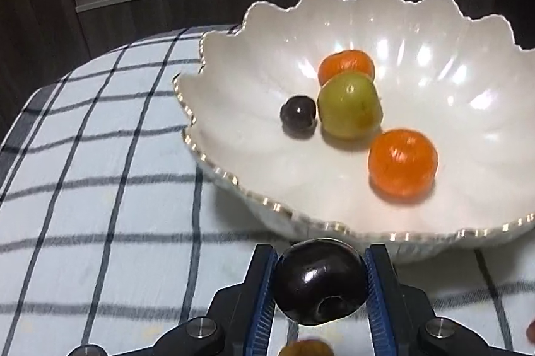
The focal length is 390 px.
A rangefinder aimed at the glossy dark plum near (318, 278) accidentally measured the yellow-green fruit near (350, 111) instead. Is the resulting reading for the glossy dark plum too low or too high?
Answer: too high
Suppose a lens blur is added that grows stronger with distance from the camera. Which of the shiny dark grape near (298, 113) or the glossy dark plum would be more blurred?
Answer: the shiny dark grape
